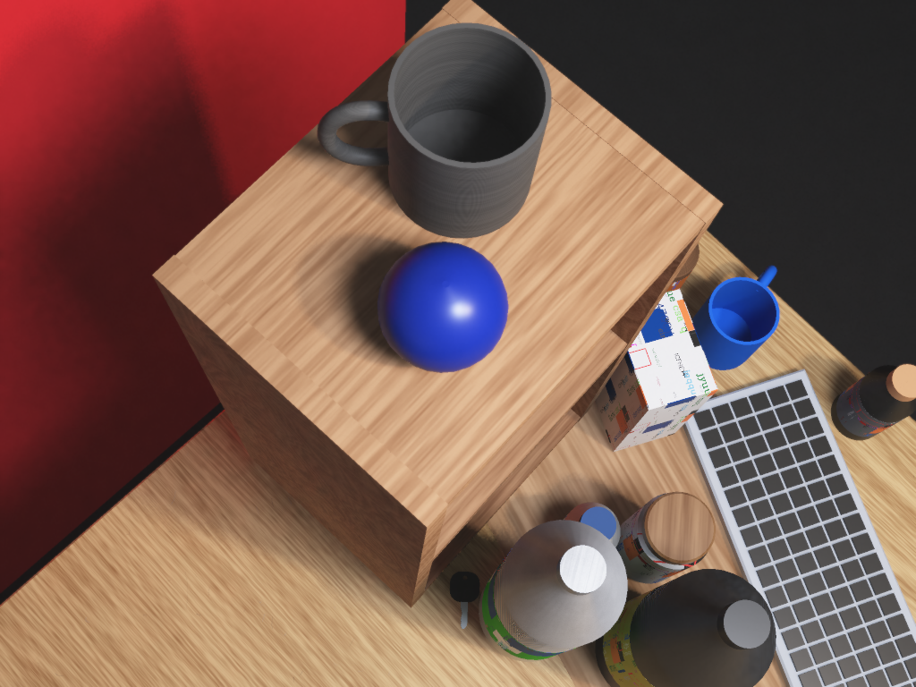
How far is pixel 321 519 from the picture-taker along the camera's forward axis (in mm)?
1007

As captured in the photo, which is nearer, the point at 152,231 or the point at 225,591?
the point at 225,591

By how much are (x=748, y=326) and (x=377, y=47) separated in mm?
566

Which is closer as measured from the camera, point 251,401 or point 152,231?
point 251,401

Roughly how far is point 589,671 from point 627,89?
139.1 centimetres

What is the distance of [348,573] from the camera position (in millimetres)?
1034

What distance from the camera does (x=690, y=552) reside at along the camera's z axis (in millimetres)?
923

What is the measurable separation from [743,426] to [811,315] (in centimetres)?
103.9

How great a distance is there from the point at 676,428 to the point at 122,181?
0.600 meters

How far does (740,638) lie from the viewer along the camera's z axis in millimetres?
730

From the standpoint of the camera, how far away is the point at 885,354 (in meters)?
2.031

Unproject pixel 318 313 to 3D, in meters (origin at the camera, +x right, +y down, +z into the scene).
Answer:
(-0.075, -0.016, 0.621)

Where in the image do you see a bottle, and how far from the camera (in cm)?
(691, 635), 77.2 cm

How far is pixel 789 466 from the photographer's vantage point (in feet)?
3.519

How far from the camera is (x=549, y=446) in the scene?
106.4 centimetres

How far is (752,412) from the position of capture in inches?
42.67

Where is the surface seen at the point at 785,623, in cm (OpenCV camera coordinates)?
(29.0, 24.8, 102.5)

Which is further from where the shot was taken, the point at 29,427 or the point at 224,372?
the point at 29,427
